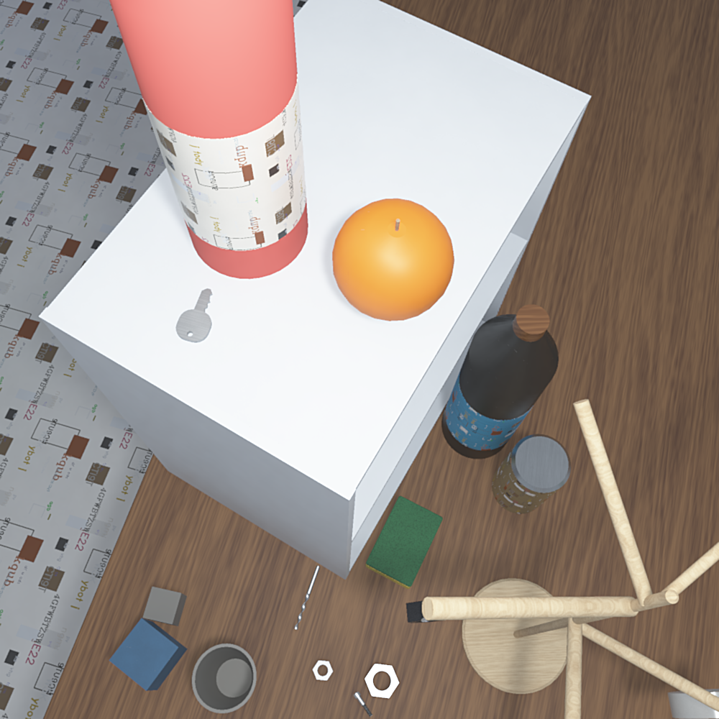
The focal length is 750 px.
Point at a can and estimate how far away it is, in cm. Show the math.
Pixel: (530, 474)
Edges: (509, 453), (551, 494)
Apparent span = √((551 − 509)² + (494 − 453)²) = 59 px
Real span ≈ 6.2 cm
Depth = focal length × real span ÷ apparent span = 750 × 6.2 ÷ 59 = 78.8 cm
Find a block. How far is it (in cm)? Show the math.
Pixel: (148, 655)
Edges: (126, 638), (170, 671)
Apparent span = √((170 − 126)² + (671 − 638)²) = 55 px
Real span ≈ 6.0 cm
Depth = focal length × real span ÷ apparent span = 750 × 6.0 ÷ 55 = 81.8 cm
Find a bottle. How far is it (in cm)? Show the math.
Pixel: (500, 382)
Edges: (466, 356), (533, 404)
Apparent span = √((533 − 466)² + (404 − 356)²) = 82 px
Real span ≈ 8.6 cm
Depth = focal length × real span ÷ apparent span = 750 × 8.6 ÷ 82 = 78.7 cm
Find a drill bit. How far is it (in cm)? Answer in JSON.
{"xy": [308, 595], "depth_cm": 87.5}
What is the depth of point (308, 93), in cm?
61.7
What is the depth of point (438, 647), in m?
0.86
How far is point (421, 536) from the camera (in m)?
0.88
